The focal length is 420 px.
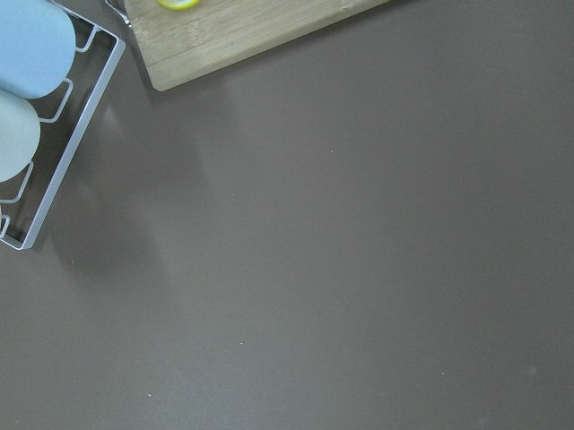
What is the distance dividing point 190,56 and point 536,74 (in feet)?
0.98

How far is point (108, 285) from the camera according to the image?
16.15 inches

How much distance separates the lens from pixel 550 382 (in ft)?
1.21

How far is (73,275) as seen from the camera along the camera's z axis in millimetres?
414

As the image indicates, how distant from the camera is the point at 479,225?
367mm

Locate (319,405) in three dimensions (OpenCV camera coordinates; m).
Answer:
(0.031, 0.178, 0.395)

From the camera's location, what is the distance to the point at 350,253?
0.38 m

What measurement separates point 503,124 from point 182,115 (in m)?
0.29

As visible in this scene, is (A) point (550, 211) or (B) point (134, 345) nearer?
(A) point (550, 211)

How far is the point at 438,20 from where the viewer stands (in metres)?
0.36

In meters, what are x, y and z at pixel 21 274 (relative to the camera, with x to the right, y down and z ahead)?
(-0.268, 0.058, 0.420)

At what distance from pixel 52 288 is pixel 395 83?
0.38 m

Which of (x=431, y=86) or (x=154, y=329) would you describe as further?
(x=154, y=329)

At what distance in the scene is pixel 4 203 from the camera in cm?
41.3

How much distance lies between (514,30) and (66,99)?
16.08 inches

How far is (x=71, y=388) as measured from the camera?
423 mm

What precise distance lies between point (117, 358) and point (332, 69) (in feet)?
1.14

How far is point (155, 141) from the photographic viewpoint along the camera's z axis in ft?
1.29

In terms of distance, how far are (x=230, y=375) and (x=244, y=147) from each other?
0.719 ft

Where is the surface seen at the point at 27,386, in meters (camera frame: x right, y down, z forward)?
(-0.268, 0.175, 0.428)

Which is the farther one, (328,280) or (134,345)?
(134,345)
